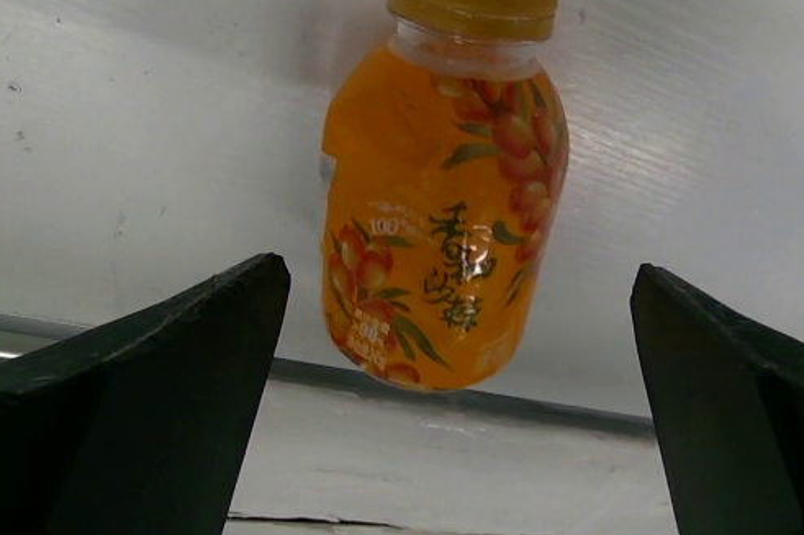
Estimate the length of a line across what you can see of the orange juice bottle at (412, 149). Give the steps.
Real size ≈ 6.1 cm
Opposite edges: (325, 131), (562, 182)
Size in pixels = √((562 - 325)² + (182 - 131)²) = 242 px
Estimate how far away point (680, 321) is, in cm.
11.3
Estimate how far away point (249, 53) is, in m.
0.18
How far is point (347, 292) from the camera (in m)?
0.17
